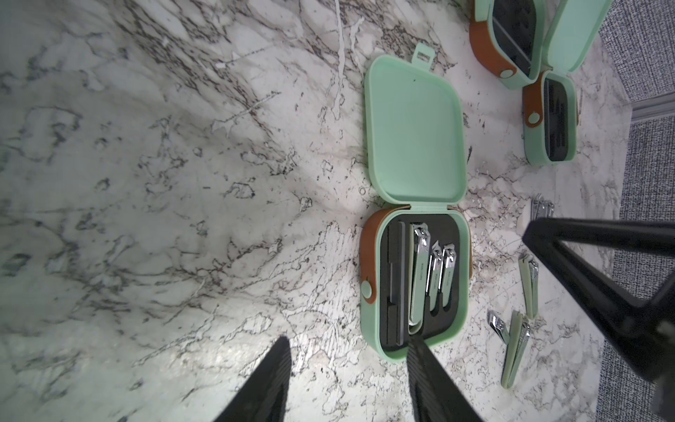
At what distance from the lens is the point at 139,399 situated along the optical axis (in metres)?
0.114

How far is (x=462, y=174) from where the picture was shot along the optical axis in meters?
0.231

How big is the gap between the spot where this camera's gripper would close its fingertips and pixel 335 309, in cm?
7.2

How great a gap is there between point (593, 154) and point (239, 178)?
0.580 m

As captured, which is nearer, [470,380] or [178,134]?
[178,134]

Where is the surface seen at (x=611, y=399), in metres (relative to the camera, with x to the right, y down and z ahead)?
(0.546, 0.351, 0.476)

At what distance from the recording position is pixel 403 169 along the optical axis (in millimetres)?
192

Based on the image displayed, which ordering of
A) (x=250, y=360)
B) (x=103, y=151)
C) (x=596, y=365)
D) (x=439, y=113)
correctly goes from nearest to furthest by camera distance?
(x=103, y=151)
(x=250, y=360)
(x=439, y=113)
(x=596, y=365)

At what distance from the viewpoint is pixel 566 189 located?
36.0cm

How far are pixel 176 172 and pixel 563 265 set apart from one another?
0.208 m

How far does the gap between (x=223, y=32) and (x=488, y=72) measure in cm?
25.5

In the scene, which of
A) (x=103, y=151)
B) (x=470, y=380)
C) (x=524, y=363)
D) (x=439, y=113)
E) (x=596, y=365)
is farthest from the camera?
(x=596, y=365)

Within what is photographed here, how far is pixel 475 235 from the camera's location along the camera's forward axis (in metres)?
0.246

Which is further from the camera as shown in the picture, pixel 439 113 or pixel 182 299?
pixel 439 113

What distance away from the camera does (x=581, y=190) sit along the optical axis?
39.1 cm

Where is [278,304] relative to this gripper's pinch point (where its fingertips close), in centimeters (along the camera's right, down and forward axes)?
(-4.0, 0.1, 5.1)

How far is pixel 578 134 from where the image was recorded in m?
0.378

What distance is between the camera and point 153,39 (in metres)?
0.113

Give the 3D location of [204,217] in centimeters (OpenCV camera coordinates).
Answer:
(-7.4, 0.1, 12.5)

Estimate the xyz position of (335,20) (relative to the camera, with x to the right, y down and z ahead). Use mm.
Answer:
(-6, -124, 160)

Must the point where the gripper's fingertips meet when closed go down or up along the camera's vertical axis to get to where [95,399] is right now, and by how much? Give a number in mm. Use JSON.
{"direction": "down", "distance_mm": 27}

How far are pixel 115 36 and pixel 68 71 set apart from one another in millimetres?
24

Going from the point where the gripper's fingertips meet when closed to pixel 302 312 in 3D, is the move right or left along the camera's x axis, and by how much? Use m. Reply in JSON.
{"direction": "left", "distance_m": 0.027}

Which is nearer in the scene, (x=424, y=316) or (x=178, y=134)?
(x=178, y=134)

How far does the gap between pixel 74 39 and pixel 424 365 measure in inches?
7.23

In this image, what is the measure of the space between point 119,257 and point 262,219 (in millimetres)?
66

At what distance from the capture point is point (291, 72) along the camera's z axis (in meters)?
0.146
